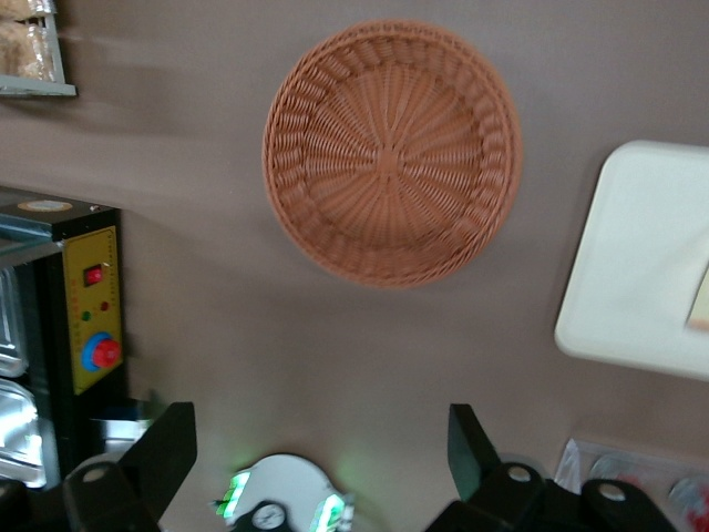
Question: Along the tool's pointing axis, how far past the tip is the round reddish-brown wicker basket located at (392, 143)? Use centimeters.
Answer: 38.2 cm.

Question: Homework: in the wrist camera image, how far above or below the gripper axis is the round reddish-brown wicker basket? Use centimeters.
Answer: 14.5 cm up.

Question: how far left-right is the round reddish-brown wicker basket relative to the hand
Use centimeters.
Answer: 5.7 cm to the right.

